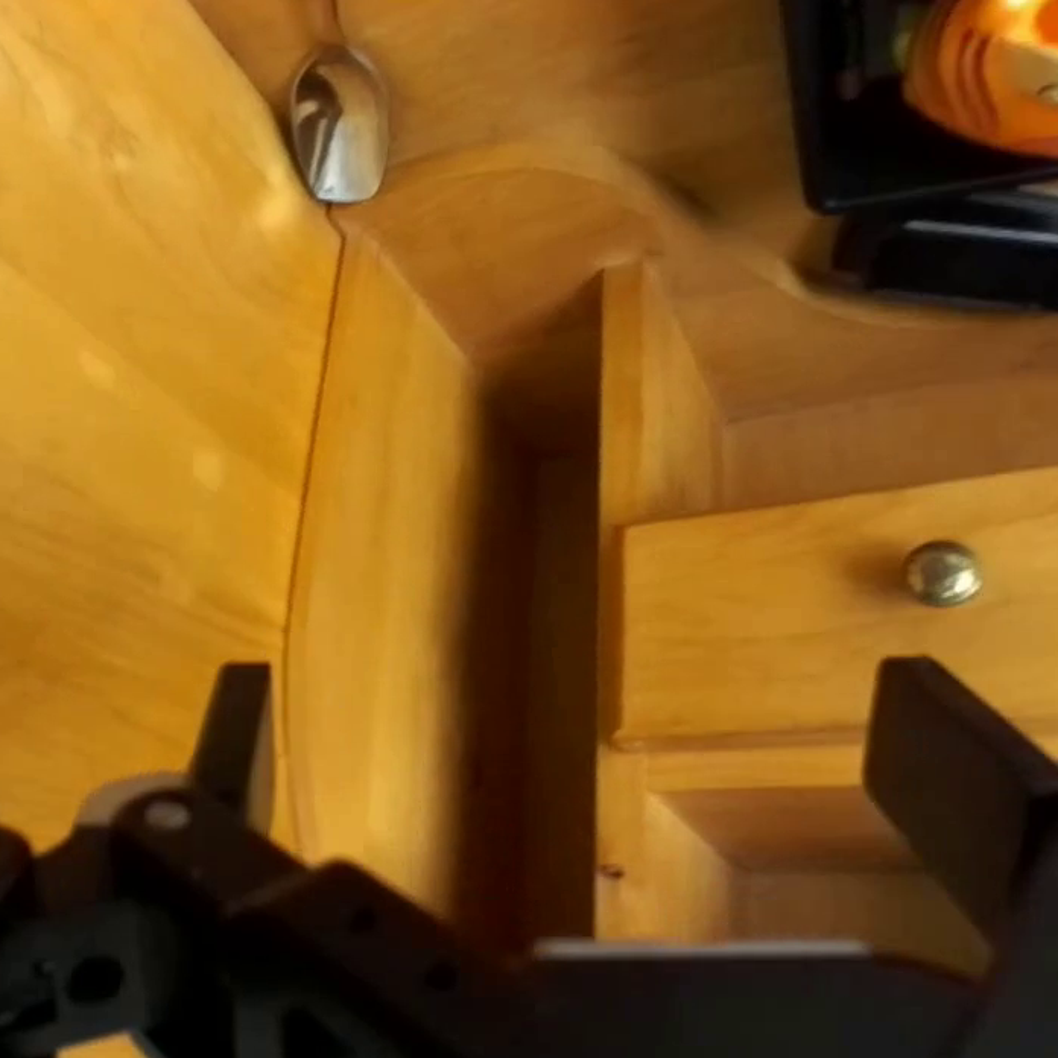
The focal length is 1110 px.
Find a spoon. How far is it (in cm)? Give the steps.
Pixel: (339, 129)
Edge pixels: (289, 124), (388, 124)
Apparent size = 388 - 289 = 99 px
Physical size ≈ 3.9 cm
Distance = focal length × physical size / apparent size = 1110 × 3.9 / 99 = 43.7 cm
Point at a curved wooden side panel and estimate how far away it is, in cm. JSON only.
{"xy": [46, 380], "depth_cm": 32.1}
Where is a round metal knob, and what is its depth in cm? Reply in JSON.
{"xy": [944, 572], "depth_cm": 32.3}
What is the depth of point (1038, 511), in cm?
33.0
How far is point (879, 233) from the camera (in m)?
0.429
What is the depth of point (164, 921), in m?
0.109
